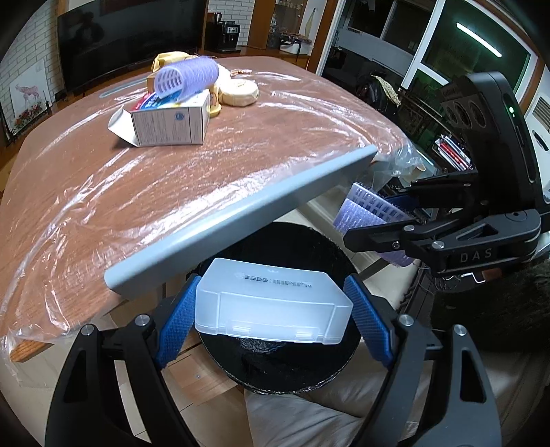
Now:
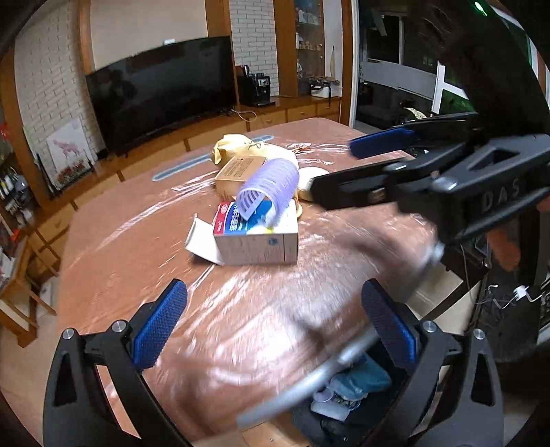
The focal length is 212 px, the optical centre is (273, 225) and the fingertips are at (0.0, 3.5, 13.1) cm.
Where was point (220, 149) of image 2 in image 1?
[160, 59]
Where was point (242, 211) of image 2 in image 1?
[159, 93]
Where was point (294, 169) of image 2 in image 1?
[213, 65]
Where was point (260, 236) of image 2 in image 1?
[169, 110]
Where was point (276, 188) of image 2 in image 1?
[189, 69]
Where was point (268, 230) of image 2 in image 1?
[176, 105]
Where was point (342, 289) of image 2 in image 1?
[241, 166]
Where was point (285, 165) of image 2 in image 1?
[207, 61]
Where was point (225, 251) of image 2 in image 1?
[139, 130]
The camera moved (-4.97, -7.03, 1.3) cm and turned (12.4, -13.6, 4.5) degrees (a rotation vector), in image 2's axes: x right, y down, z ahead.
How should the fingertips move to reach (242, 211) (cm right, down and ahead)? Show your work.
Same point in image 1: (159, 93)
Lens distortion: too large to triangulate
Depth ~ 18.1 cm
Right of the camera = (x - centre x) * depth / focal length = (242 - 273) * 18.1 / 212 = -2.6 cm
Down from the camera = (y - centre y) * depth / focal length = (211 - 225) * 18.1 / 212 = -1.2 cm
From the fingertips = (right, down, depth) - fingertips = (-2.6, -1.2, 18.1) - (0.0, 3.5, 13.1) = (-2.6, -4.7, 5.0) cm
Between the fingers? no
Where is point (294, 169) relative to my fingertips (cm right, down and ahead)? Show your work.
Same point in image 1: (213, 65)
Lens distortion: too large to triangulate
Depth ~ 20.4 cm
Right of the camera = (x - centre x) * depth / focal length = (294 - 273) * 20.4 / 212 = 2.0 cm
Down from the camera = (y - centre y) * depth / focal length = (169 - 225) * 20.4 / 212 = -5.4 cm
From the fingertips = (right, down, depth) - fingertips = (2.0, -5.4, 20.4) - (0.0, 3.5, 13.1) = (2.0, -8.9, 7.3) cm
Between the fingers? no
